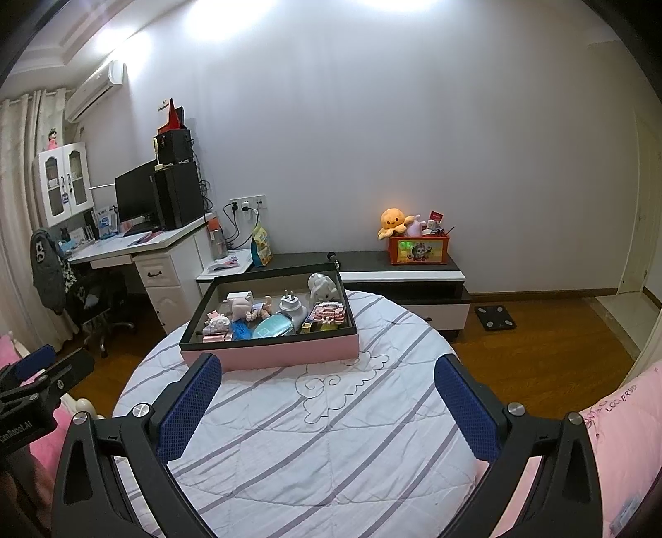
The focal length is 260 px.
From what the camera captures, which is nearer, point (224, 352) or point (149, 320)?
point (224, 352)

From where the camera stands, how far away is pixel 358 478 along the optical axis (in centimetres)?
21.4

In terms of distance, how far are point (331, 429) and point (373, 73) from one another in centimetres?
158.6

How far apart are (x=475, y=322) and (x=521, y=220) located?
30.65 inches

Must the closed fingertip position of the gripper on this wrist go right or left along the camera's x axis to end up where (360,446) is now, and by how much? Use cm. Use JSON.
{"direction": "right", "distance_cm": 3.8}

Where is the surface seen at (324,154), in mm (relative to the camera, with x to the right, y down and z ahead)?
(-12, -735, 1329)

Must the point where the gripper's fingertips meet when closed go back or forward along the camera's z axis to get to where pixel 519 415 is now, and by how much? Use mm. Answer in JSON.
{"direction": "back", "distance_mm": 74}

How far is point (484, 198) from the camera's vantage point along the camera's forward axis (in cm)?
131.1

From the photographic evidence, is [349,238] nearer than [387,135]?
No

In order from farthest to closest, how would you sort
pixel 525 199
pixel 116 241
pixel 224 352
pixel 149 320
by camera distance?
1. pixel 149 320
2. pixel 116 241
3. pixel 525 199
4. pixel 224 352

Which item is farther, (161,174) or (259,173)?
(259,173)

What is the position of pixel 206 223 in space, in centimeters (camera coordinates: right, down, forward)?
(-75.6, -38.2, 145.5)

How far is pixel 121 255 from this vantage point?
114.5cm

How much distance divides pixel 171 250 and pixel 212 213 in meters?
0.463

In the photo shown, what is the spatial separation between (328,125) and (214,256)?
3.501ft

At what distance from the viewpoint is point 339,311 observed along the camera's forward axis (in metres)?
0.425

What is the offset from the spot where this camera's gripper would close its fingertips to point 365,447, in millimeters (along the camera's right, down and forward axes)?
(44, 152, 119)

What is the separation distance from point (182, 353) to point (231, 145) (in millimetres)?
1420

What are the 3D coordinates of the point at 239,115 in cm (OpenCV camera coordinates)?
(-52.2, -101.6, 123.6)

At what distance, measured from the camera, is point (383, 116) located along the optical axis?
1178 millimetres

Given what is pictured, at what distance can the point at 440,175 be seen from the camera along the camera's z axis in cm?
129.9

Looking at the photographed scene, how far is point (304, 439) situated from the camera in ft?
0.871

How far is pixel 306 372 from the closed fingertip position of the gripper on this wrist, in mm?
258

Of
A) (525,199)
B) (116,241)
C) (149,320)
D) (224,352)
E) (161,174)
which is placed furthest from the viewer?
(149,320)

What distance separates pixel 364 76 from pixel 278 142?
63.9 cm

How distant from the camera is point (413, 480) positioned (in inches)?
7.85

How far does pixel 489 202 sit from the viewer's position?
1.317 metres
